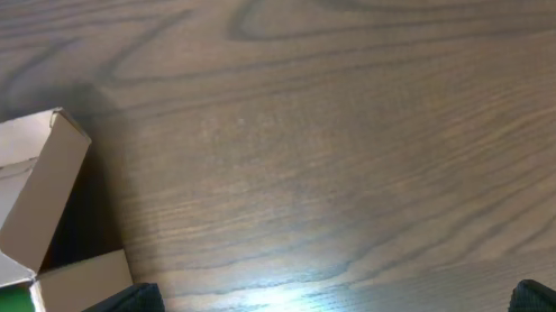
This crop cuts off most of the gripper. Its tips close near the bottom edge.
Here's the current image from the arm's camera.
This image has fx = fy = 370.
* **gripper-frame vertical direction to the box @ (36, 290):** Down.
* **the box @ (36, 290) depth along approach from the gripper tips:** 5 inches.
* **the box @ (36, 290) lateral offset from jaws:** Left: 8 inches.
